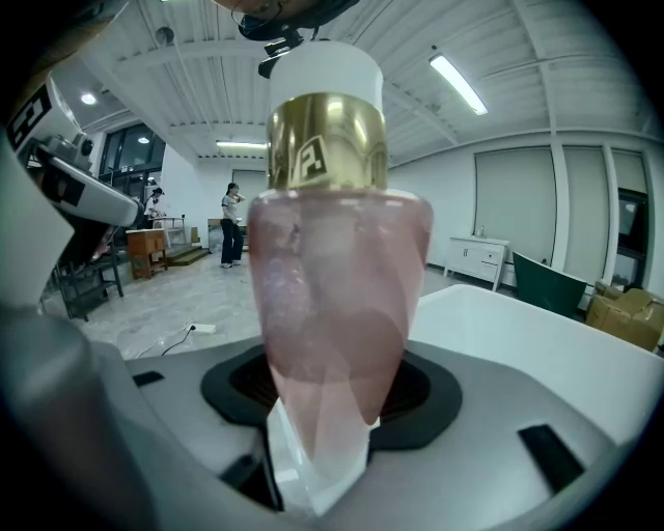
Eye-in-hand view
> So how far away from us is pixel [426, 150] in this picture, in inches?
112 inches
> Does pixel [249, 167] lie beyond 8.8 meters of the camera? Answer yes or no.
no
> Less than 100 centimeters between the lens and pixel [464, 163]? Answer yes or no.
no
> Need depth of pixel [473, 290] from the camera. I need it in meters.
0.47 meters
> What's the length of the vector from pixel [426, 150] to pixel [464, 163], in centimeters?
93 centimeters
